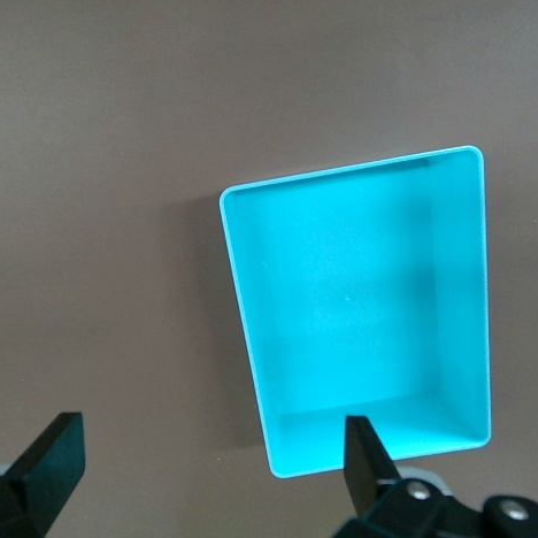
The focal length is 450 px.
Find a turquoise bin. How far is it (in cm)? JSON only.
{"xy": [358, 262], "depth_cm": 52.4}
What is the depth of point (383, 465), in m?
0.116
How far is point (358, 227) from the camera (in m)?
0.514
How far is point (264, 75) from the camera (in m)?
0.472
